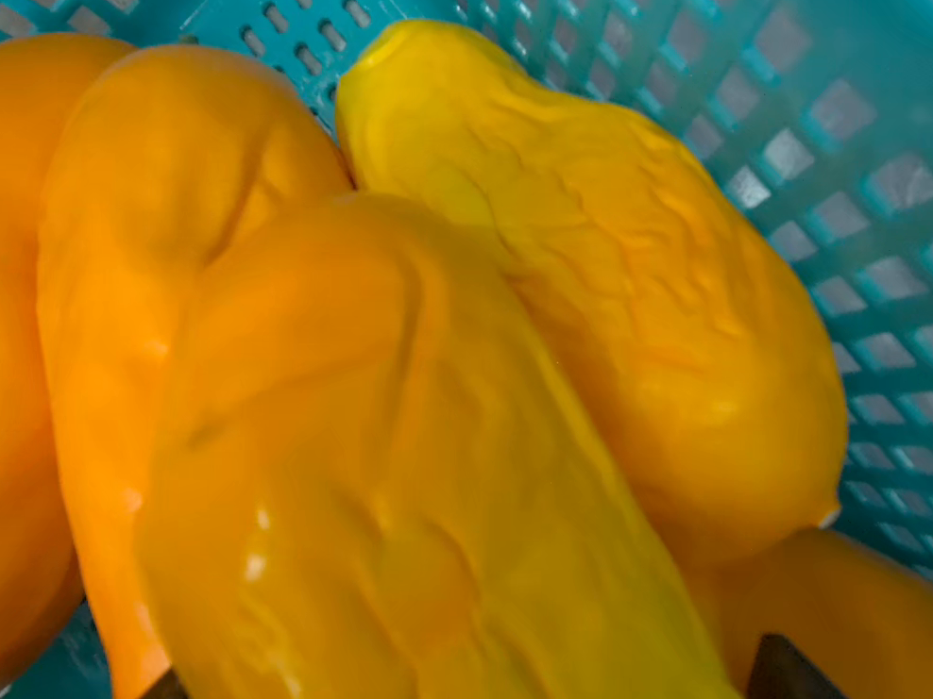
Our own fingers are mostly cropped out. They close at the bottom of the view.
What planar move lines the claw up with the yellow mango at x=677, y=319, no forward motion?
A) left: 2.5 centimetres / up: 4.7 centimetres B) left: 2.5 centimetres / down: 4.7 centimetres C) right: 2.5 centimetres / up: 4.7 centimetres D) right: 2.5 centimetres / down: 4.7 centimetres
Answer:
C)
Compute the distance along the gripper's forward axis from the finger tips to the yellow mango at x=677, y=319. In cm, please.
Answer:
1.6 centimetres
